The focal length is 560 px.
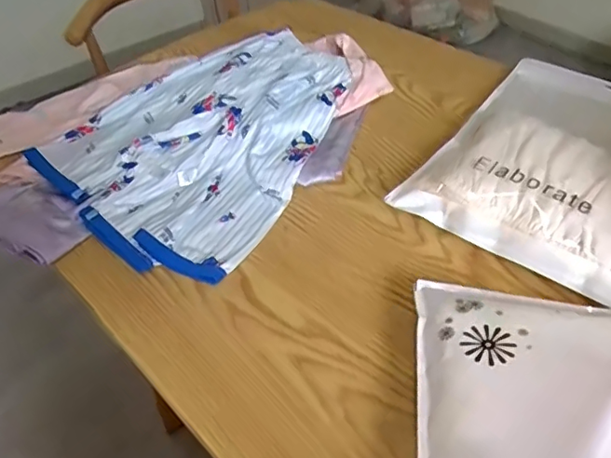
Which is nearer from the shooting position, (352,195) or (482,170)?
(482,170)

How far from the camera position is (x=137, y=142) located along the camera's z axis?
0.621 metres

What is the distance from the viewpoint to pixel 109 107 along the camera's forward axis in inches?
28.04

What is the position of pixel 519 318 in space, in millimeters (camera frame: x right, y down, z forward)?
(153, 64, 397)

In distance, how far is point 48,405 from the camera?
1305 mm

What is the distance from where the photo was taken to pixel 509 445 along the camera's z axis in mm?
317

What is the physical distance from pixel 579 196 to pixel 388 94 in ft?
0.996

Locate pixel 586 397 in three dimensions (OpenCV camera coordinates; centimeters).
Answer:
(17.0, 10.3, 33.6)

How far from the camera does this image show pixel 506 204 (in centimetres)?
48.8

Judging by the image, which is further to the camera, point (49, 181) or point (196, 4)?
point (196, 4)

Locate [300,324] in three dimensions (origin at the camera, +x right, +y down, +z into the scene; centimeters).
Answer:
(-0.4, 8.2, 47.4)

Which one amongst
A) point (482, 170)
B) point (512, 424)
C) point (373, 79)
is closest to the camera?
point (512, 424)

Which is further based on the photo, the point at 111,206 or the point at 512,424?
the point at 111,206

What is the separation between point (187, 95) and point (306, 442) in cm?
48.3

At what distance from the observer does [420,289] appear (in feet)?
1.450

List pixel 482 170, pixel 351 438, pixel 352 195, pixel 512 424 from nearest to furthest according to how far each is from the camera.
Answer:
pixel 512 424, pixel 351 438, pixel 482 170, pixel 352 195

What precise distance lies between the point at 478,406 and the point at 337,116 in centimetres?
41.3

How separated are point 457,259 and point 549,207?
9.1 cm

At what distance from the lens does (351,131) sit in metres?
0.658

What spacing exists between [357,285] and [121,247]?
0.801ft

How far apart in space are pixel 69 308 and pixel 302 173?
1.131 m

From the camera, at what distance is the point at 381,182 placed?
604 mm

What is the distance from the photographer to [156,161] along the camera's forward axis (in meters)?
0.624
